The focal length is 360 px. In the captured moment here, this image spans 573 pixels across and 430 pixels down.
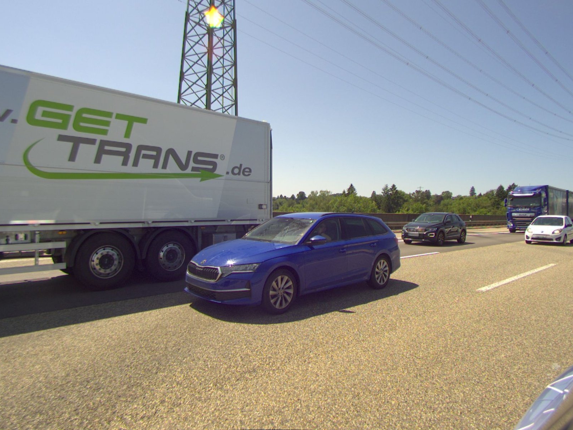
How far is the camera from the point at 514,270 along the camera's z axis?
948cm

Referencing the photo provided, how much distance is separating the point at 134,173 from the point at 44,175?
148 cm

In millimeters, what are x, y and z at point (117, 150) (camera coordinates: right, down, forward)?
(-3161, -1157, 6505)

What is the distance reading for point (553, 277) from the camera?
27.7 ft

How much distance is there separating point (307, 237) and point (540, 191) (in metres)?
31.1

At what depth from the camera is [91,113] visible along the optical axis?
6.23 meters

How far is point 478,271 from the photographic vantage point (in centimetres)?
913

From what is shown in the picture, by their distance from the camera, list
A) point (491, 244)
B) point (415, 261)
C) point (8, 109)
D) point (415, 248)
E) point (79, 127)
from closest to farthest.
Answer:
point (8, 109)
point (79, 127)
point (415, 261)
point (415, 248)
point (491, 244)

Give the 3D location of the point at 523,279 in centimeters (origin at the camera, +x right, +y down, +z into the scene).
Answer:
(534, 139, 826)

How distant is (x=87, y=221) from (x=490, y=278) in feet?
27.7

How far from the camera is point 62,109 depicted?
5917mm

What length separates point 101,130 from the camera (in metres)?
6.33

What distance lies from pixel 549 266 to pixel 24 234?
41.9 feet

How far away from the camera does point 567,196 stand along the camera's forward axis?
115 ft

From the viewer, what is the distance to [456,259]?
37.6 ft

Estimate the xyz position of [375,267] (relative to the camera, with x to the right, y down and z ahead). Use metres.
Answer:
(1.68, 0.95, 6.86)

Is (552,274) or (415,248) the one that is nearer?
(552,274)

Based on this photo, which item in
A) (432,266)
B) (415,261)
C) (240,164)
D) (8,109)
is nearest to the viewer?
(8,109)

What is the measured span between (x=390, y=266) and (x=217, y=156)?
4.39m

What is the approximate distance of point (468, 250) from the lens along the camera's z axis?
14409 mm

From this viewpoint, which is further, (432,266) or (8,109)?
(432,266)

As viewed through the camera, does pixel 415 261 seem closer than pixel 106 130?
No

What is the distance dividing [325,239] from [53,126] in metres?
5.00
